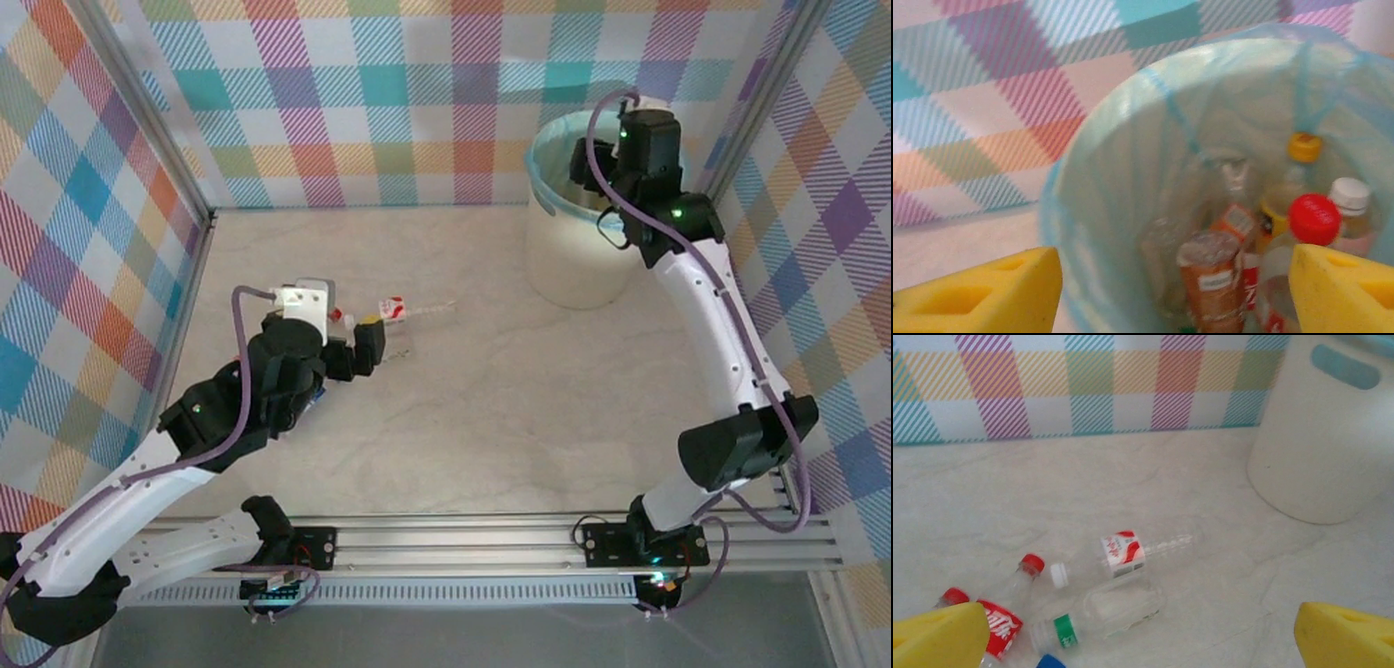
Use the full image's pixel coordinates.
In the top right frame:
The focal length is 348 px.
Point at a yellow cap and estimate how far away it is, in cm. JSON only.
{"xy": [1303, 147], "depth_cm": 33.5}
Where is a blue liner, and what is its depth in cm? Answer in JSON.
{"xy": [1111, 123], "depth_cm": 29.8}
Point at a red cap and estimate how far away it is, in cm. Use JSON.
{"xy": [1315, 219], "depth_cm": 19.4}
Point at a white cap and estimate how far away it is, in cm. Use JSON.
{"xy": [1348, 194], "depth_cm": 29.3}
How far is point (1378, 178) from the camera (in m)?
0.282
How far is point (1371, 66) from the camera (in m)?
0.254
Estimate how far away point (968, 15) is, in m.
0.360
